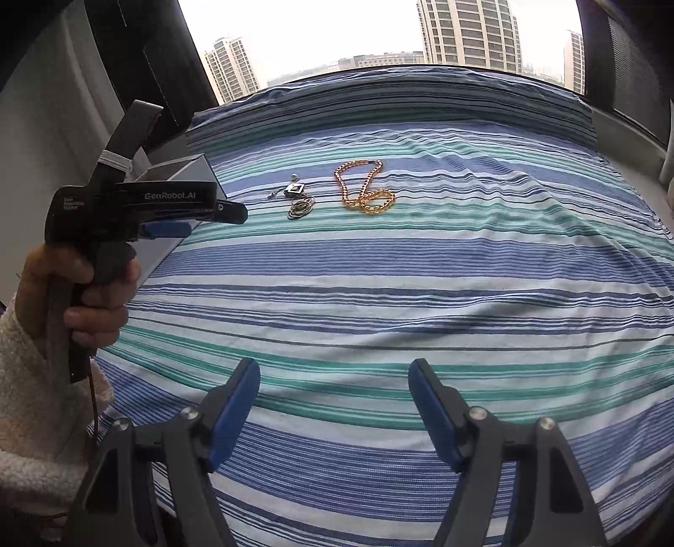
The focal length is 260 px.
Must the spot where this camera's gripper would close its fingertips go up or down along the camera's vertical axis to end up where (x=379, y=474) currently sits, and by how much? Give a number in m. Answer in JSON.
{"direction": "down", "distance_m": 0.085}

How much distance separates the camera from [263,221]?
13.50 inches

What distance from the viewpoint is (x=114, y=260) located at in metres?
0.132

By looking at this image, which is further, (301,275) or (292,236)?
(292,236)

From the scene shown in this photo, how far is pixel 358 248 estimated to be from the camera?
0.267 m

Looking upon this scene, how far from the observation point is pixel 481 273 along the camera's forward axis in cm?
21.2

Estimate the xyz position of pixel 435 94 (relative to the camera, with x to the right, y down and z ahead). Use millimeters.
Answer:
(235, -453, 435)

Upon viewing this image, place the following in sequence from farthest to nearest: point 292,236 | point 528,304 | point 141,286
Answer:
point 141,286
point 292,236
point 528,304

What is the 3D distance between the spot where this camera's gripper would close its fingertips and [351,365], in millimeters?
67

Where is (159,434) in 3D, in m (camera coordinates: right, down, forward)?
(-0.059, 0.049, 0.062)

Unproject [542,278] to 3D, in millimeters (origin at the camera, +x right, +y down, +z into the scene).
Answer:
(203, -11, 190)

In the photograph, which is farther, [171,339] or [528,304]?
[171,339]

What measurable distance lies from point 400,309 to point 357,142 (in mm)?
394

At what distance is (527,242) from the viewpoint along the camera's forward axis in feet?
0.722

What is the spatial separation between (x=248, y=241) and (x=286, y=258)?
2.95 inches

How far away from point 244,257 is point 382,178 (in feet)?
0.727

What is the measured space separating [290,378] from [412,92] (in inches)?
24.60

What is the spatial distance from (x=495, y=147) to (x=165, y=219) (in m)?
0.514

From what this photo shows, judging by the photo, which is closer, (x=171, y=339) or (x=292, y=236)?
(x=171, y=339)

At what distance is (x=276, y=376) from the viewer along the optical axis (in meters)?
0.199

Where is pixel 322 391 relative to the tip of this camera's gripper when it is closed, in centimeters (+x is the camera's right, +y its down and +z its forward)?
(-0.9, 3.9, 5.3)

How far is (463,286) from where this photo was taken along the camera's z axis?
209mm

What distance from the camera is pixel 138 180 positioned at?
0.469m

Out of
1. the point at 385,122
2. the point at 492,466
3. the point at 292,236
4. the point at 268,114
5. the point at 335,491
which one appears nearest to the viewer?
the point at 492,466

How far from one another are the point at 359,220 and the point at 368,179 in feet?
0.293

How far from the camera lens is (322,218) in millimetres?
315

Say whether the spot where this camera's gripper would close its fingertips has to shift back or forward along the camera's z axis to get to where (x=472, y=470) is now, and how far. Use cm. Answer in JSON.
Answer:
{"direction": "back", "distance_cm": 8.0}
